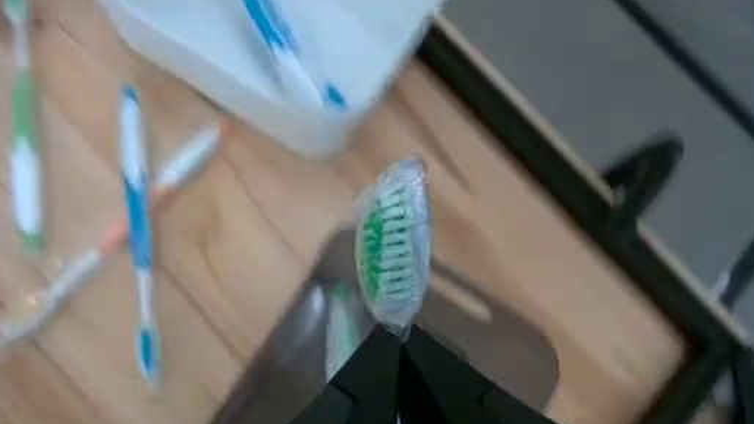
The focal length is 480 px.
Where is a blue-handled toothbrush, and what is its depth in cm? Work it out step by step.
Location: (132, 115)
Edges: (128, 87), (151, 389)
Size in pixels = sqrt((151 - 128)^2 + (389 - 87)^2) = 303 px
Physical size ≈ 18.9 cm
Distance from the camera = focal length * physical size / size in pixels = 480 * 18.9 / 303 = 29.9 cm
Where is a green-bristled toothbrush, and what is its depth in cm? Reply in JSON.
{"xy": [24, 144], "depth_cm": 29.1}
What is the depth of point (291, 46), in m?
0.313
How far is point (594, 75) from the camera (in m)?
1.390
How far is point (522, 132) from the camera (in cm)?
35.0
